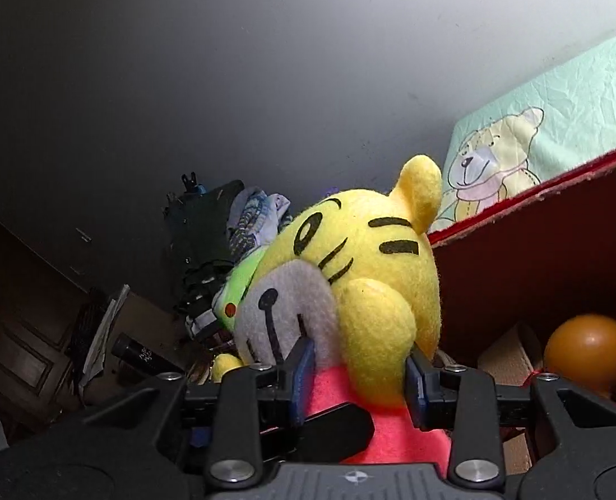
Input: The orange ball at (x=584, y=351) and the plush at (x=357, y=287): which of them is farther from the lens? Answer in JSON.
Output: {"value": "orange ball"}
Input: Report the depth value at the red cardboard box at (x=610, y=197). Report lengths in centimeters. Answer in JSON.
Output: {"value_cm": 16.6}
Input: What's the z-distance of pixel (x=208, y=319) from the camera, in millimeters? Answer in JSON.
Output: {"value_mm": 758}
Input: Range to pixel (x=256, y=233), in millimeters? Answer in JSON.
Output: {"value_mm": 728}
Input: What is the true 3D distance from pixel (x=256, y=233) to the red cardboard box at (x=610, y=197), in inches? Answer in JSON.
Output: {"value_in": 24.0}
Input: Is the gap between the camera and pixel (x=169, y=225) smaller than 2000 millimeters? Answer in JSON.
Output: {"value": true}
